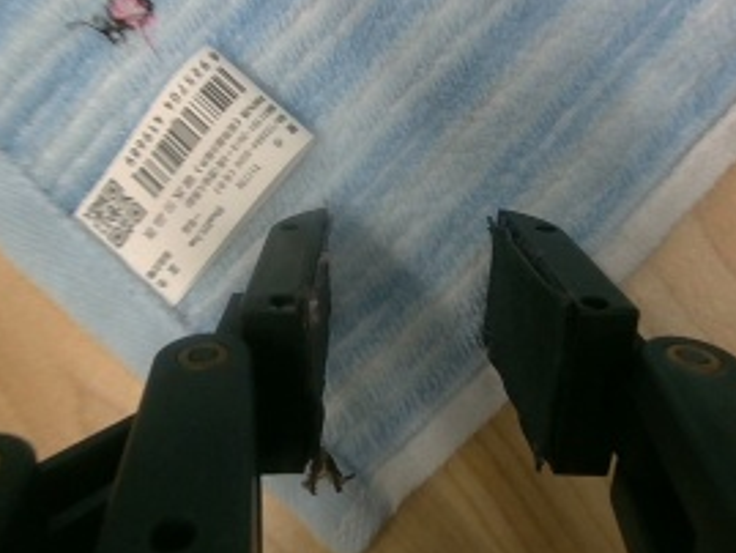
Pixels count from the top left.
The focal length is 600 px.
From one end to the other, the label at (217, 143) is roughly 4.3 cm.
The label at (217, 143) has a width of 2.8 cm.
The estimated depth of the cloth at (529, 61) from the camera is 11.7 cm.
